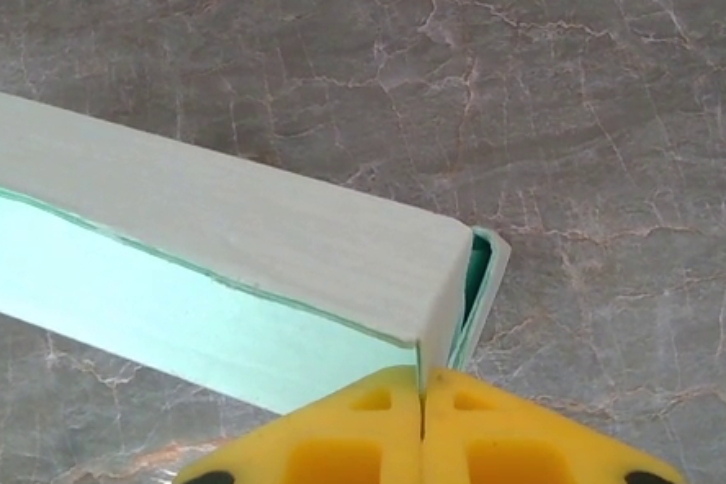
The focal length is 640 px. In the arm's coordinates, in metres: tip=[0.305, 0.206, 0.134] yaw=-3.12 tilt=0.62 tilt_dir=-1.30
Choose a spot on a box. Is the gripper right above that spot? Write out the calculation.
Box: pixel (192, 206)
Where the gripper would land: (492, 319)
Error right in the picture ≈ -0.043 m
Error up in the picture ≈ 0.029 m
Picture right, in the arm's axes = (cos(yaw), sin(yaw)) = (cos(-3.12), sin(-3.12)) = (-1.000, -0.022)
Picture up, in the arm's axes = (-sin(yaw), cos(yaw)) = (0.022, -1.000)
Move = error right · picture right + error up · picture up = -0.043 · (-1.000, -0.022) + 0.029 · (0.022, -1.000) = (0.044, -0.028) m
New position = tip + move = (0.305, 0.206) + (0.044, -0.028) = (0.349, 0.178) m
Length of the move = √(0.044² + (-0.028)²) = 0.052 m
Lined up (within 0.02 m)? 0.052 ≥ 0.02, so no
